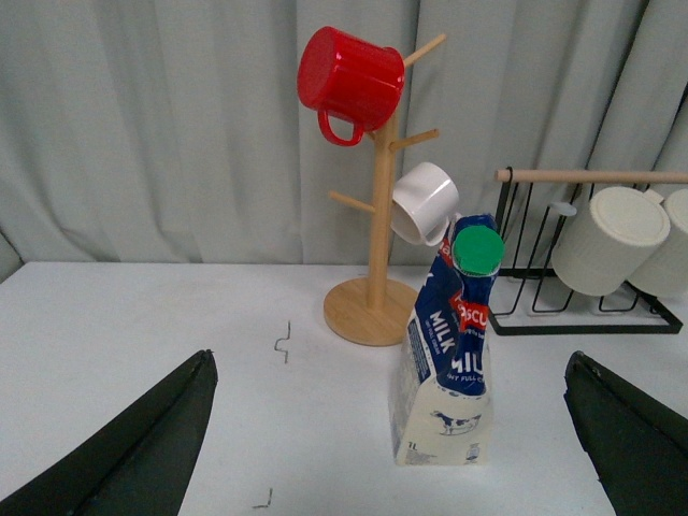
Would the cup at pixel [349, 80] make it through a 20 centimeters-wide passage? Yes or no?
yes
